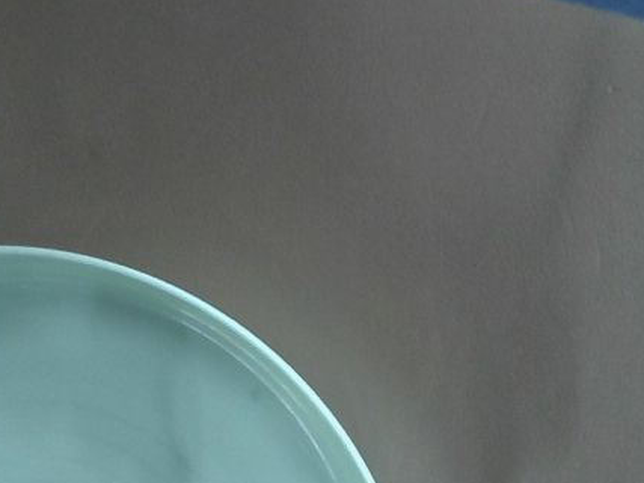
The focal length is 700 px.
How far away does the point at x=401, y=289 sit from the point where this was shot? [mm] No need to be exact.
170 mm
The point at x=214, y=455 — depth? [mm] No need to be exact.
174 mm
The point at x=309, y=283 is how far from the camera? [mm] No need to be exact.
172 mm
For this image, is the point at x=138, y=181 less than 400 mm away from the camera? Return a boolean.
True
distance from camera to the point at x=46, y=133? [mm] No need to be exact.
175 mm
